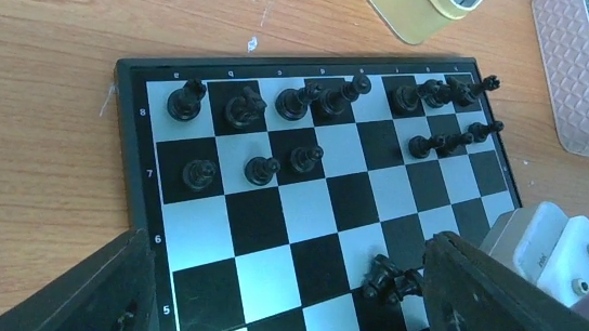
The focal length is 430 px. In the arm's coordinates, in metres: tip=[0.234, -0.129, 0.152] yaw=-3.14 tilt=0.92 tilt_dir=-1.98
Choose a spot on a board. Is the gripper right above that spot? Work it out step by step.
Board: at (261, 266)
Going straight down, the gripper lands at: (169, 268)
Error right in the picture ≈ 0.047 m
Error up in the picture ≈ 0.001 m
Picture right, in the arm's axes = (cos(yaw), sin(yaw)) = (cos(-3.14), sin(-3.14)) = (-1.000, -0.002)
Picture up, in the arm's axes = (-sin(yaw), cos(yaw)) = (0.002, -1.000)
Move = error right · picture right + error up · picture up = 0.047 · (-1.000, -0.002) + 0.001 · (0.002, -1.000) = (-0.047, -0.001) m
Target = tip + move = (0.234, -0.129) + (-0.047, -0.001) = (0.187, -0.130) m
Length of the move = √((-0.047)² + (-0.001)²) = 0.047 m
Lined up (within 0.02 m)? 0.047 ≥ 0.02, so no
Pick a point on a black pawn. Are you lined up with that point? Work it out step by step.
Black pawn: at (184, 101)
Going straight down, the gripper lands at: (169, 268)
Error right in the picture ≈ -0.004 m
Error up in the picture ≈ 0.077 m
Picture right, in the arm's axes = (cos(yaw), sin(yaw)) = (cos(-3.14), sin(-3.14)) = (-1.000, -0.002)
Picture up, in the arm's axes = (-sin(yaw), cos(yaw)) = (0.002, -1.000)
Move = error right · picture right + error up · picture up = -0.004 · (-1.000, -0.002) + 0.077 · (0.002, -1.000) = (0.004, -0.077) m
Target = tip + move = (0.234, -0.129) + (0.004, -0.077) = (0.238, -0.206) m
Length of the move = √(0.004² + (-0.077)²) = 0.077 m
Lined up (within 0.02 m)? 0.077 ≥ 0.02, so no
